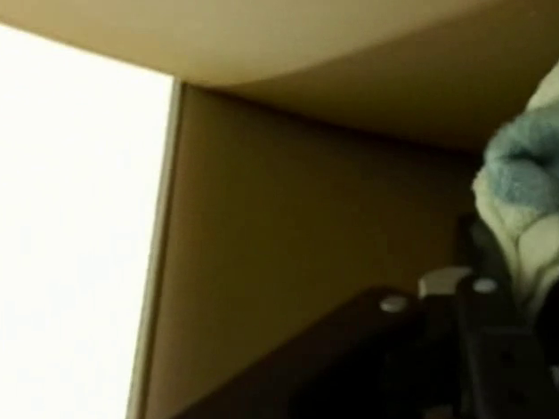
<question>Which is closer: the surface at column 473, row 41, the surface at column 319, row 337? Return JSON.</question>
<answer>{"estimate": "surface at column 319, row 337"}</answer>
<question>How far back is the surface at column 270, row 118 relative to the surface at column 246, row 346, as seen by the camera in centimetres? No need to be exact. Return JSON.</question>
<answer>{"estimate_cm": 7}</answer>
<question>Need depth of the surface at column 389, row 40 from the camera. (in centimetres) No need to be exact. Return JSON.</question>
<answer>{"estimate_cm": 19}</answer>
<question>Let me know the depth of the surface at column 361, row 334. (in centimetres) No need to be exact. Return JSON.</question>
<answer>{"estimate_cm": 11}</answer>
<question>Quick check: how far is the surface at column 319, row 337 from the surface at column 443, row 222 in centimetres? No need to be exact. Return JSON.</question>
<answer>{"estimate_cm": 11}</answer>
